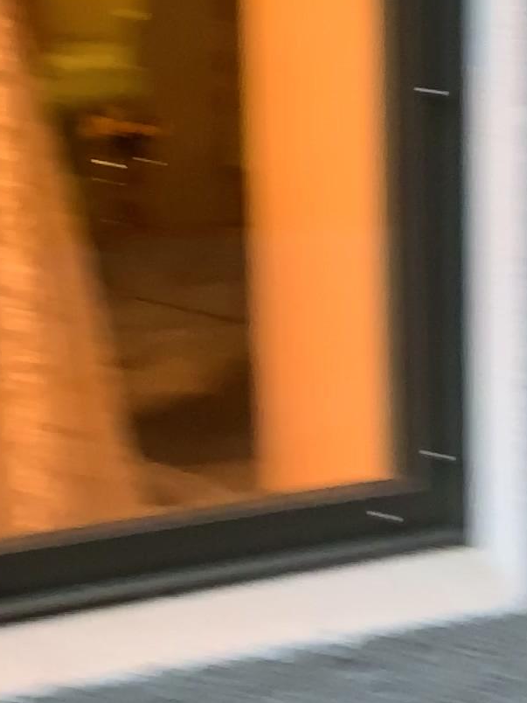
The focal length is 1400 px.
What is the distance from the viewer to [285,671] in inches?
68.4

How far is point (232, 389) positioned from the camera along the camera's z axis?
363 centimetres

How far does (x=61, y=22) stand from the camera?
455 centimetres

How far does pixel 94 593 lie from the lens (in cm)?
179

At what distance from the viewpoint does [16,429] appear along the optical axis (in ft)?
7.96

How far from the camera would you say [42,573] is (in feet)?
5.82

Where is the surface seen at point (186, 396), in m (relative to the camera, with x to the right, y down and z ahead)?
(-0.19, 0.11, 3.58)

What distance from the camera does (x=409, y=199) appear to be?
69.3 inches

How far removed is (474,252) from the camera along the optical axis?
167 cm

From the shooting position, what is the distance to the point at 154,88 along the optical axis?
4.67 meters
